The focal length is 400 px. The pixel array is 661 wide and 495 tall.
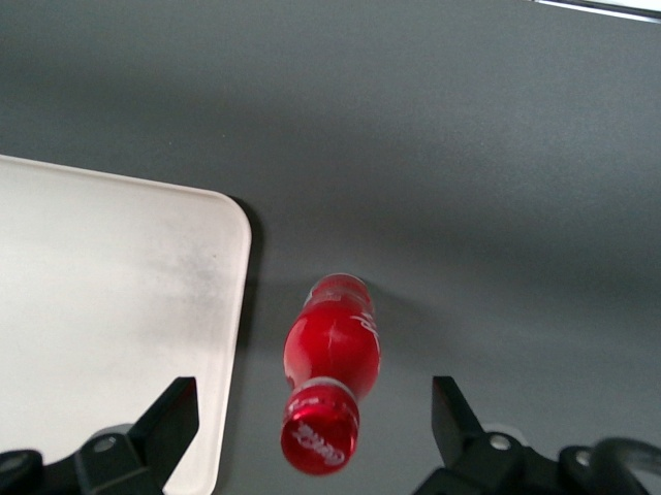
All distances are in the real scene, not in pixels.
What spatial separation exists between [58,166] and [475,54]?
0.33m

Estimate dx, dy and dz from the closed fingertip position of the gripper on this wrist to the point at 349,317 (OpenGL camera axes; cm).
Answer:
(1.7, 1.9, -4.1)

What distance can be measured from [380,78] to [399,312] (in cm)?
18.1

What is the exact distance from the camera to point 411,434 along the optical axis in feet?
1.07

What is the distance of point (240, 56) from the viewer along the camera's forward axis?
0.30 metres

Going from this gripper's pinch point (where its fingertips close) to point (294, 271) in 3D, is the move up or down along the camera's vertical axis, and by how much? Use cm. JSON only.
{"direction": "up", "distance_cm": 3.5}

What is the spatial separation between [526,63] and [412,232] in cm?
15.1

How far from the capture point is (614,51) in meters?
0.29

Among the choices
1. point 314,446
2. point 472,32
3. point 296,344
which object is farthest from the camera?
point 472,32

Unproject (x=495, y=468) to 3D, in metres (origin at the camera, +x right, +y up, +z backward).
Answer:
(0.035, -0.048, -0.086)

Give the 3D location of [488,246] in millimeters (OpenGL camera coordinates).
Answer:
(118, 1, -309)

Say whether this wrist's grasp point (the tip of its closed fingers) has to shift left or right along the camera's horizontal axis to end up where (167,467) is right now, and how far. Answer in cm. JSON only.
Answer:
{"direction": "left", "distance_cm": 4.0}

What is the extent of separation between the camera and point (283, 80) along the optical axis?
0.30m

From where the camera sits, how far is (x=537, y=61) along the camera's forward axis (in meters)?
0.29

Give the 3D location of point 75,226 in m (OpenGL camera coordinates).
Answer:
(-0.207, 0.017, -0.315)

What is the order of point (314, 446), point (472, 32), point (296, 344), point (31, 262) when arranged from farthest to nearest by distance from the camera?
point (31, 262), point (472, 32), point (296, 344), point (314, 446)

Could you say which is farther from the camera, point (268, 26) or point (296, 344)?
point (268, 26)

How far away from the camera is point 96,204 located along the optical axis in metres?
0.31

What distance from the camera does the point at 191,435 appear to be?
13.7 centimetres

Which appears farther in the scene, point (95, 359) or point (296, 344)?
point (95, 359)

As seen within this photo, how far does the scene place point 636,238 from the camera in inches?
12.02

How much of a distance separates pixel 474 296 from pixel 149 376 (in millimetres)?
272

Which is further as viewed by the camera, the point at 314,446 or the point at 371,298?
the point at 371,298

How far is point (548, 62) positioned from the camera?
29.4 centimetres

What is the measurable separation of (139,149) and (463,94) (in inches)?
9.89

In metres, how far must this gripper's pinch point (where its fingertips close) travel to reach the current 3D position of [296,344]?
0.04

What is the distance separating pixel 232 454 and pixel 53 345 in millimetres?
174
